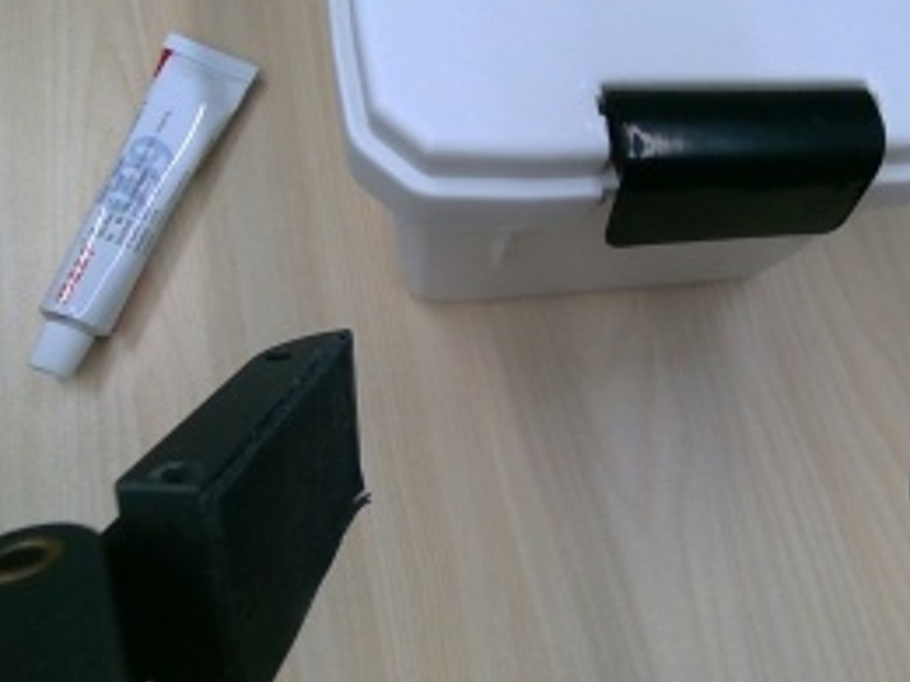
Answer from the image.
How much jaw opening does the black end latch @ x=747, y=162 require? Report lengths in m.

0.035 metres

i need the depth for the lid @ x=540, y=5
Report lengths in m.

0.171 metres

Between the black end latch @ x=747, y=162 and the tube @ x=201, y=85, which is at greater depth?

the tube

